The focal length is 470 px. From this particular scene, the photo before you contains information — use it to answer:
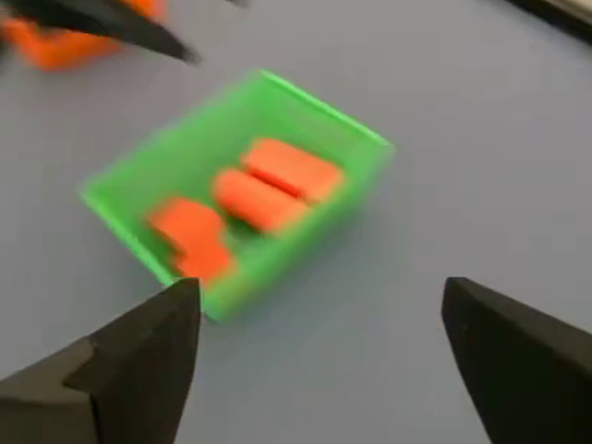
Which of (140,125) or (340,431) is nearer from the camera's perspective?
(340,431)

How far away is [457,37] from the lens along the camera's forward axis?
0.42m

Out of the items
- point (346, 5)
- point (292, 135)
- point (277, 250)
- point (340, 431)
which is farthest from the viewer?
point (346, 5)

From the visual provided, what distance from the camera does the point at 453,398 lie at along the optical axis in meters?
0.24

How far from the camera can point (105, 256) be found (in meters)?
0.31

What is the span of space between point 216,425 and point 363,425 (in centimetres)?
7.5

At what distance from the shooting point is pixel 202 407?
0.25 metres

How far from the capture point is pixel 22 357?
0.884 ft

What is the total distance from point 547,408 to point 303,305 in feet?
0.68

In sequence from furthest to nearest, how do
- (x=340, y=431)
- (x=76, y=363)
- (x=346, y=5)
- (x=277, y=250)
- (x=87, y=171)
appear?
(x=346, y=5), (x=87, y=171), (x=277, y=250), (x=340, y=431), (x=76, y=363)

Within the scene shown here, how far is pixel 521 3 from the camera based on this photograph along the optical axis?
0.44 metres

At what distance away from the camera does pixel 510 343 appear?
0.268 feet

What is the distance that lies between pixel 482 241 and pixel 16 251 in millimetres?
308

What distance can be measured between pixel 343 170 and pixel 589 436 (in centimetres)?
23.4

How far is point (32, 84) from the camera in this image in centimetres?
42.4

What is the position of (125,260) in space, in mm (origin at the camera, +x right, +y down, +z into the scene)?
(-113, 25, 304)

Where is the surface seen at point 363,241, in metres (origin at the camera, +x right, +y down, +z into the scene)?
(0.042, 0.012, 0.301)

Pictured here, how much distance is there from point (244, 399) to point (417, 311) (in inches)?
4.25

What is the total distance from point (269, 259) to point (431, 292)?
0.319ft

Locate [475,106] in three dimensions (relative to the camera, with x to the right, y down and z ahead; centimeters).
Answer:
(13.7, -8.9, 36.4)

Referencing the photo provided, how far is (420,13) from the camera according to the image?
0.44 metres

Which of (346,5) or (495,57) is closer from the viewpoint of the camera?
(495,57)
